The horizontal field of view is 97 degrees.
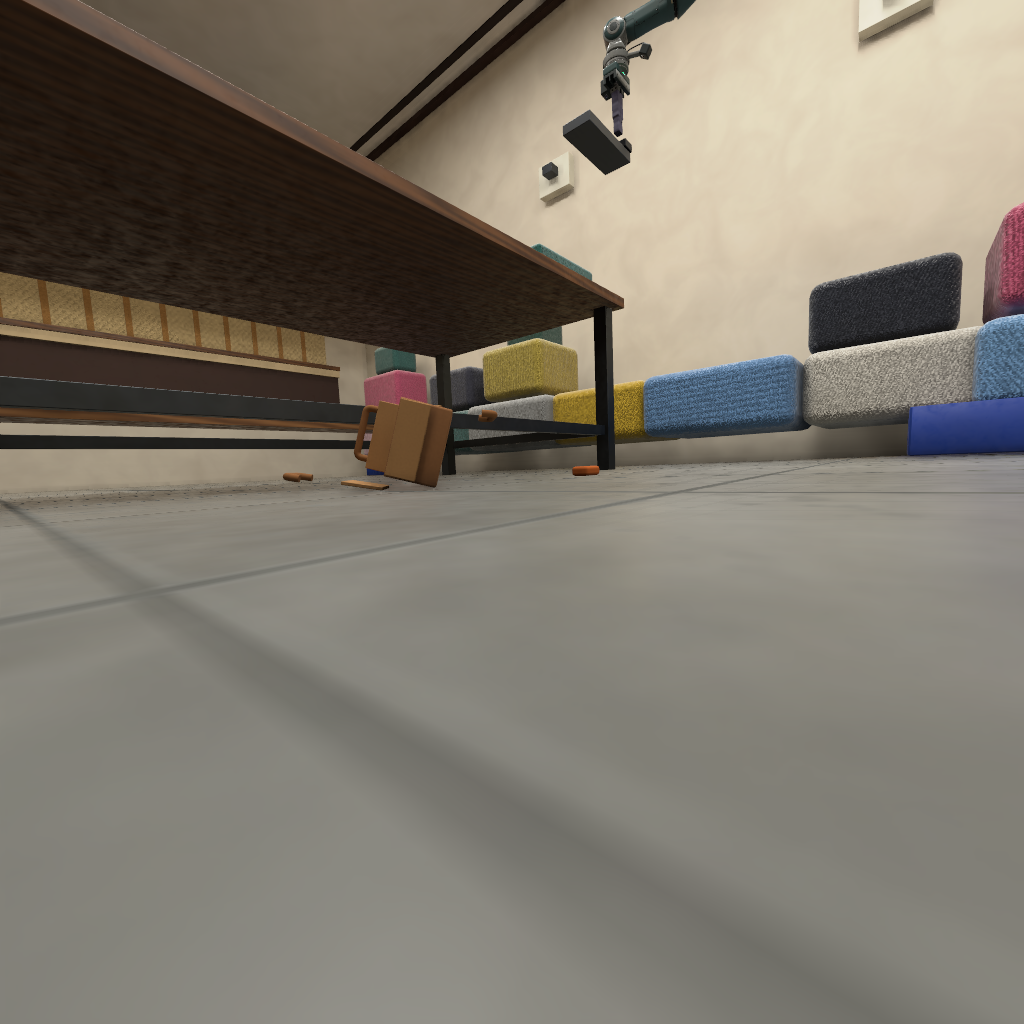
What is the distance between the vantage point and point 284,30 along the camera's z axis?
4.042 metres

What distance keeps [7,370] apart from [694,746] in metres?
5.622

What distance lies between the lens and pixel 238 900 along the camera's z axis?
0.137ft

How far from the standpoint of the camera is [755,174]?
10.097 ft

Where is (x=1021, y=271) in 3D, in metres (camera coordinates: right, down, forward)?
(1.979, -0.934, 1.758)

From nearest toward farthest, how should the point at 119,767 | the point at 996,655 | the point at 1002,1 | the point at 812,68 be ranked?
the point at 119,767 < the point at 996,655 < the point at 1002,1 < the point at 812,68

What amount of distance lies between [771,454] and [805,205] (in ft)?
5.235

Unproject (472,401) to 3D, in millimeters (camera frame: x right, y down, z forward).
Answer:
(-336, -939, 3848)

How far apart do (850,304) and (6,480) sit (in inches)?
239.73

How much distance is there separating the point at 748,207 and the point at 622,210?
3.272ft

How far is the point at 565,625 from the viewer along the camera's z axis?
0.358 ft

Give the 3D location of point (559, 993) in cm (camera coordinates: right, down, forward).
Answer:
(0.3, 3.5, 3.3)

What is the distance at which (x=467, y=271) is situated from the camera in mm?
1805

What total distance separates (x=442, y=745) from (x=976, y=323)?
3681 mm

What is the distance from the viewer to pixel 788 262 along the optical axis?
3.009 meters

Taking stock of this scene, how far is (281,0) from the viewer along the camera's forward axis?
3.786 metres

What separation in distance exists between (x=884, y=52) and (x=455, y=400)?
11.145ft

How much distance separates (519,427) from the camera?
5.956 feet

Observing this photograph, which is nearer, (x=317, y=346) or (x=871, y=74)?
(x=871, y=74)

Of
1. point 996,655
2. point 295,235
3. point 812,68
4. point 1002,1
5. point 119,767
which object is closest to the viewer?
point 119,767

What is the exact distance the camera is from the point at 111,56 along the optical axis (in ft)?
2.728

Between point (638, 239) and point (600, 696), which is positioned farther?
point (638, 239)
